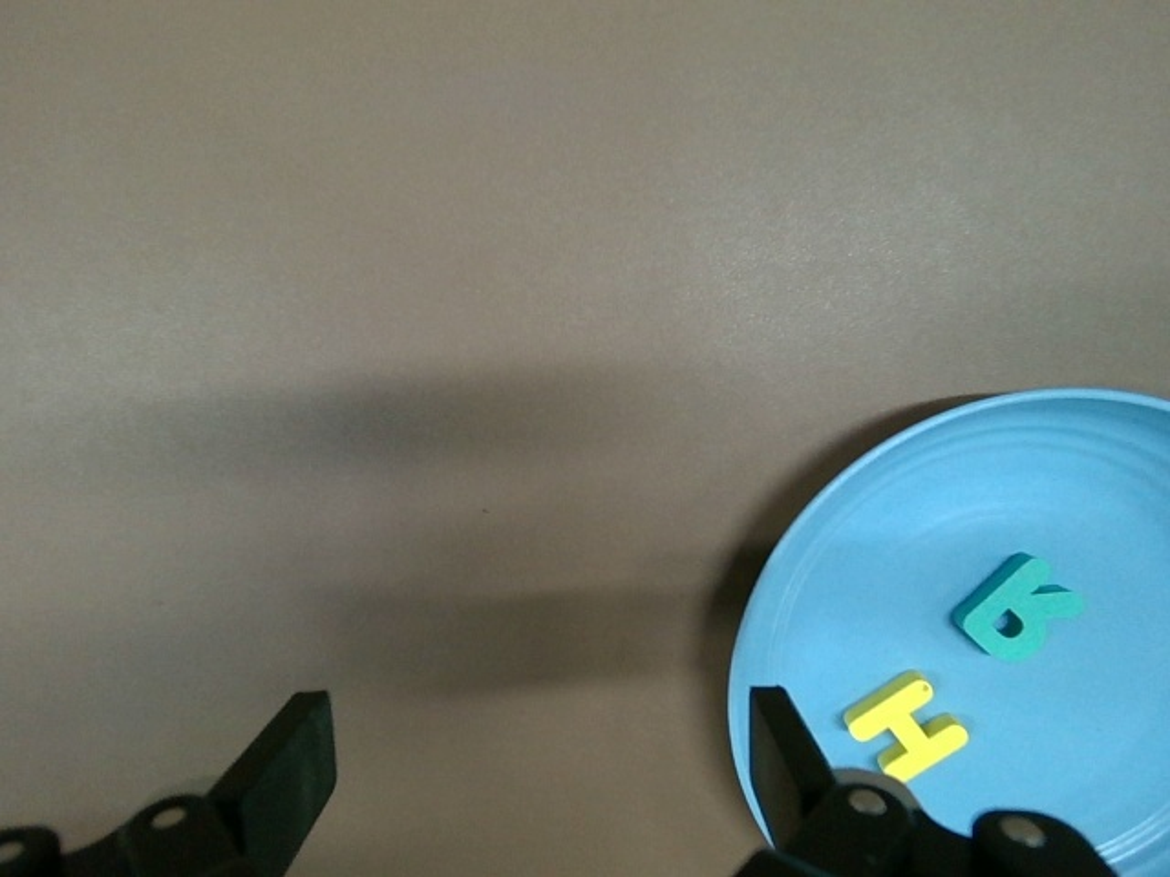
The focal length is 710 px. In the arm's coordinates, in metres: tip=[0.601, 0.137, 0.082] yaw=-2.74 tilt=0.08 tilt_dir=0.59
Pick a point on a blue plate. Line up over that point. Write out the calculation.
Blue plate: pixel (913, 547)
Spot straight below the gripper: (574, 579)
Offset right in the image ≈ 0.115 m
Offset up in the image ≈ 0.014 m
Image right, in the arm's axes = (cos(yaw), sin(yaw)) = (cos(-2.74), sin(-2.74)) = (-0.920, -0.391)
Image up, in the arm's axes = (-sin(yaw), cos(yaw)) = (0.391, -0.920)
Move = offset right × image right + offset up × image up = 0.115 × (-0.920, -0.391) + 0.014 × (0.391, -0.920) = (-0.100, -0.058) m
Goal = tip + move = (0.601, 0.137) + (-0.100, -0.058) = (0.501, 0.079) m
Distance to move = √((-0.100)² + (-0.058)²) = 0.116 m
Lined up before moving (within 0.02 m)? 0.116 ≥ 0.02, so no
